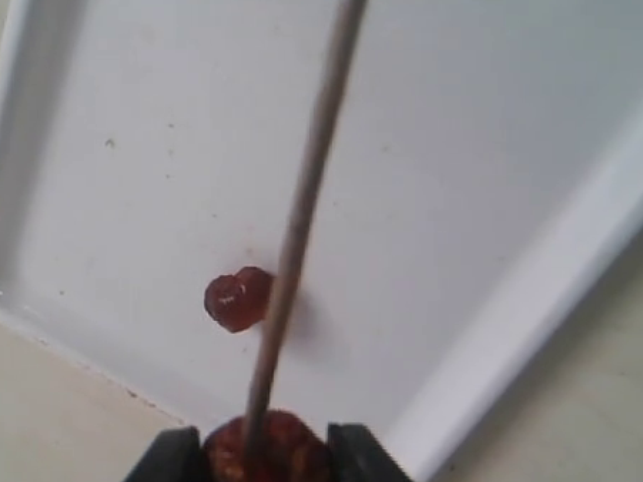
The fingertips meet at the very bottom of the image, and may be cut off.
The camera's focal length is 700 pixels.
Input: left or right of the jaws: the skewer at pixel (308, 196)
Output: right
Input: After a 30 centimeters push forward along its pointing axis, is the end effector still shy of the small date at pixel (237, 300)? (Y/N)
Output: N
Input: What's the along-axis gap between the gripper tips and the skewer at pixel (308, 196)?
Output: 115 millimeters
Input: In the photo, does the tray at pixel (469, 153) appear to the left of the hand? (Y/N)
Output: N
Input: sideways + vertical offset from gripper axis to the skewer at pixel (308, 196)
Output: right 16 millimeters, up 23 millimeters
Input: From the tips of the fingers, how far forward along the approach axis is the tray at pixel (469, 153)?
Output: 105 millimeters
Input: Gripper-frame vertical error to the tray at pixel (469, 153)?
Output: up 38 millimeters
